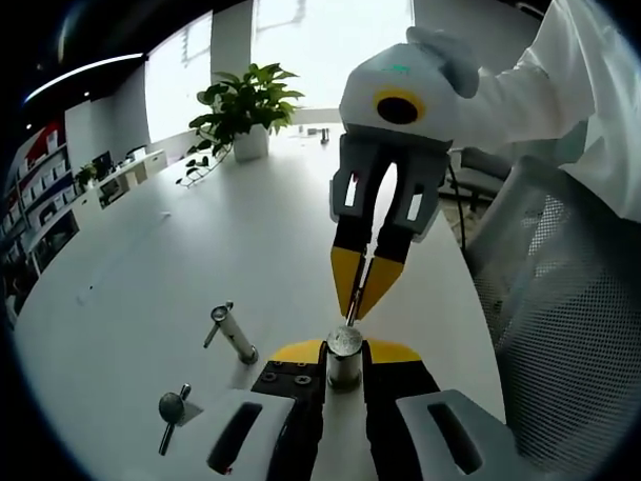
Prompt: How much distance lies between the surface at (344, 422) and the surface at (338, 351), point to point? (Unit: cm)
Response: 7.1

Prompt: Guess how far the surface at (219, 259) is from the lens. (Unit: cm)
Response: 28.1

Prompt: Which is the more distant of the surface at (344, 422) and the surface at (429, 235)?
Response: surface at (429, 235)

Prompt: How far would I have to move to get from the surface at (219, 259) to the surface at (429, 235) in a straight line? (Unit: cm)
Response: 29.9

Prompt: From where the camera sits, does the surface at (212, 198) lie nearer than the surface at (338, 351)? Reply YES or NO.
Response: NO.

